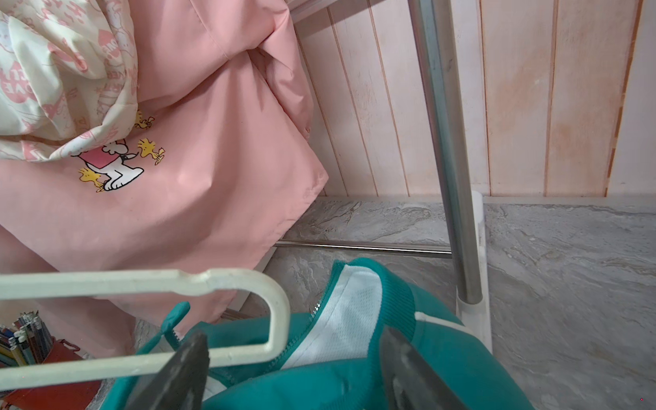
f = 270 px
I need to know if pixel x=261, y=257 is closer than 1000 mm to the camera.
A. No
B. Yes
B
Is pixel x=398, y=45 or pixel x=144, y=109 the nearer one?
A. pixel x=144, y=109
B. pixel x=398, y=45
A
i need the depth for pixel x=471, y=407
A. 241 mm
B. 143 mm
B
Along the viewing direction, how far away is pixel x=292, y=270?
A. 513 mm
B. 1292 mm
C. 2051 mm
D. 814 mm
A
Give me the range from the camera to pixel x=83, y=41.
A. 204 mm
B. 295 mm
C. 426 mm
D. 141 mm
A
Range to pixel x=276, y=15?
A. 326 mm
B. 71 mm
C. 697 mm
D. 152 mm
A
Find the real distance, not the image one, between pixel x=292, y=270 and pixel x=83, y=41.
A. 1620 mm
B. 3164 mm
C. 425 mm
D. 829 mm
C
